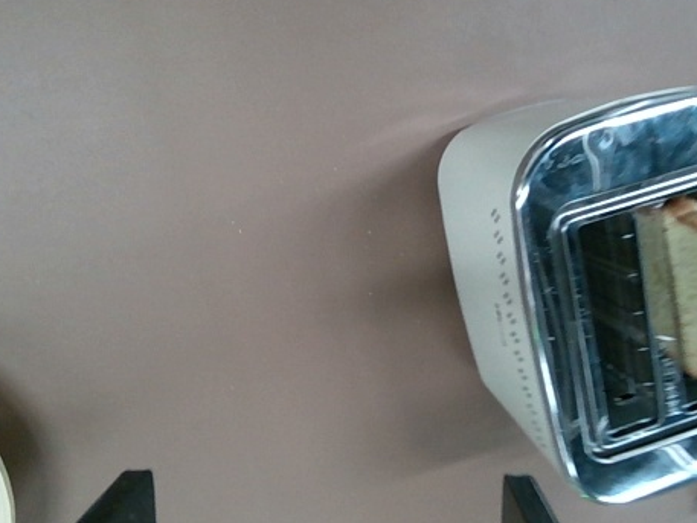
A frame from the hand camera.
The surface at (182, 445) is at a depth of 0.51 m.
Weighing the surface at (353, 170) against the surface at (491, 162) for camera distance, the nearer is the surface at (491, 162).
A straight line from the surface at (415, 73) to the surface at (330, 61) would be 0.07 m long.
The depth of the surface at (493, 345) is 0.43 m.
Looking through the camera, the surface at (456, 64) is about 0.47 m away.
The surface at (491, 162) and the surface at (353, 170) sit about 0.15 m from each other.
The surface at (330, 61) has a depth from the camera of 0.46 m.
